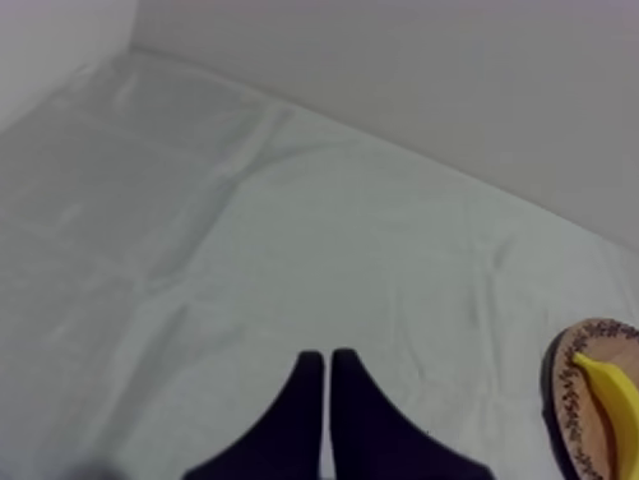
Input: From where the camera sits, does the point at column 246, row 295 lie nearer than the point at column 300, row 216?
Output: yes
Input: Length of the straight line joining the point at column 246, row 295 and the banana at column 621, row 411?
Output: 335 millimetres
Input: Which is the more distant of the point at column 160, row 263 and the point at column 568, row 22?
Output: the point at column 568, row 22
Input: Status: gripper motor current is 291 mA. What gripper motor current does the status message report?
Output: 291 mA
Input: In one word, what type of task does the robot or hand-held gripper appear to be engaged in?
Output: Manipulation
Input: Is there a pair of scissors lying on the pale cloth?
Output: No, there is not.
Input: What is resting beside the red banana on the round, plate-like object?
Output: The banana is yellow rather than red, and nothing else is visible beside it on the round object.
